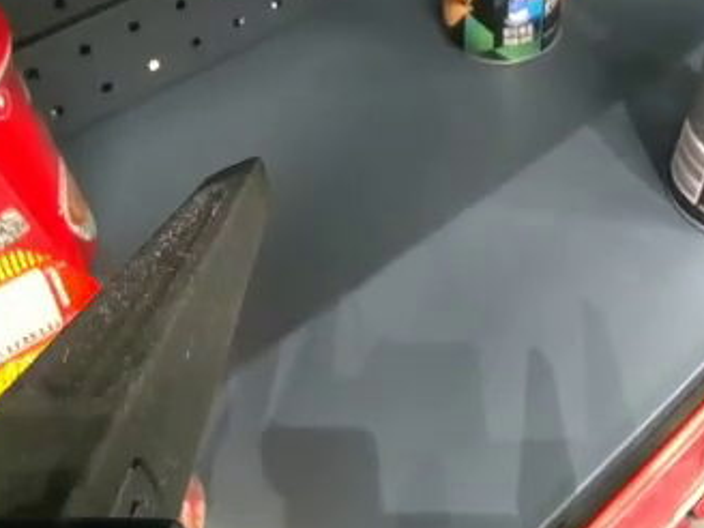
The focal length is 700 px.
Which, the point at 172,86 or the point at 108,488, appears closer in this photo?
the point at 108,488

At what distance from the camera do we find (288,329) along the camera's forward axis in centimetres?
30.0

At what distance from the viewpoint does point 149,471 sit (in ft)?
0.293

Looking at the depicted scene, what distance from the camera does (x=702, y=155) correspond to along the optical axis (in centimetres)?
27.0

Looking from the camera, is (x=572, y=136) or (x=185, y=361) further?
(x=572, y=136)

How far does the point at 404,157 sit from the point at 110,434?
275mm

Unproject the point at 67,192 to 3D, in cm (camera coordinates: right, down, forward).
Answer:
(-11.0, -2.9, 30.6)

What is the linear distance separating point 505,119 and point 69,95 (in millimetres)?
212

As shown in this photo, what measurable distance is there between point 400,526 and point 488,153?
17.6 centimetres

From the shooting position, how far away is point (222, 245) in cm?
10.9

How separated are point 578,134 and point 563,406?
0.473ft

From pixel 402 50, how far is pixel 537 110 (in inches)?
3.31

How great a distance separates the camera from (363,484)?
0.262 m

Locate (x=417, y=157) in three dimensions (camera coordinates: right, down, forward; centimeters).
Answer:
(3.3, -5.2, 34.1)

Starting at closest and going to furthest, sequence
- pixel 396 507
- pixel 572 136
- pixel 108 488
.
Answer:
1. pixel 108 488
2. pixel 396 507
3. pixel 572 136

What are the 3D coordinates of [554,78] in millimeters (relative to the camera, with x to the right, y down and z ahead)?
(109, -99, 361)

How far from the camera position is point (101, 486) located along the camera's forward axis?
79 millimetres

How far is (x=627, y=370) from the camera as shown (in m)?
0.270

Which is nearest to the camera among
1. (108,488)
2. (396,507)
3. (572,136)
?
(108,488)

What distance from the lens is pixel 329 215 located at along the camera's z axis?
329 mm

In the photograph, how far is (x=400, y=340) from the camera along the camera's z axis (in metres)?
0.290

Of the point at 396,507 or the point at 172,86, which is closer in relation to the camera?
the point at 396,507

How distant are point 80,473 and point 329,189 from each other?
0.873ft
